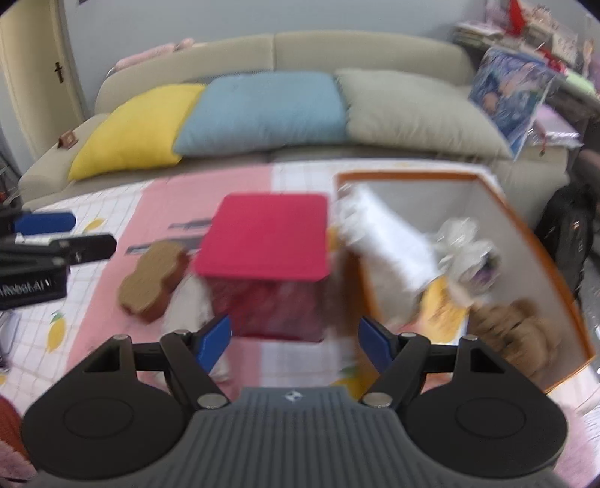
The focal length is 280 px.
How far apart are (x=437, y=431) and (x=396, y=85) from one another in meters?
0.807

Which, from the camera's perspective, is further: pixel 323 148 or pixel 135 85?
pixel 135 85

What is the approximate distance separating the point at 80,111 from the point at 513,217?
3.457 m

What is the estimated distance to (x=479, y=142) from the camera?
0.535m

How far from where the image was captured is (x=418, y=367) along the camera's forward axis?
69 millimetres

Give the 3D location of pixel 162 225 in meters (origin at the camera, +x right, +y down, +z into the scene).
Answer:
(-0.241, -0.049, 0.470)

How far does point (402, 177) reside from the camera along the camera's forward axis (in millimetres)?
329

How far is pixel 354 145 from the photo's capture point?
0.611m

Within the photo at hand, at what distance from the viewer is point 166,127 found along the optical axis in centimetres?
61.4

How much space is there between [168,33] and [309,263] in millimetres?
1538

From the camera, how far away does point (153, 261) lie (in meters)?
0.360

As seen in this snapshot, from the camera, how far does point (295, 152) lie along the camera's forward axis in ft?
2.076

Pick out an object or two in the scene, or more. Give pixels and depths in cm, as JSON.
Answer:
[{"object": "yellow pillow", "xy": [139, 128], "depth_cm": 60.9}, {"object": "white plush", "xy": [386, 248], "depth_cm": 22.9}, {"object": "beige sofa", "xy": [360, 49], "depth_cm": 98.4}, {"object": "orange-rimmed bin", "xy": [522, 246], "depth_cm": 24.7}, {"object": "pink lidded box", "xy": [266, 237], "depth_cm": 25.3}, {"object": "beige pillow", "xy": [409, 109], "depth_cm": 55.0}]

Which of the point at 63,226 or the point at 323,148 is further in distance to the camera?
the point at 323,148

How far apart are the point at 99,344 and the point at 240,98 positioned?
62.4 centimetres

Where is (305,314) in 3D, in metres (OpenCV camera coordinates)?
(0.009, 0.059, 0.265)

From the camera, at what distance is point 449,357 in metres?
0.077
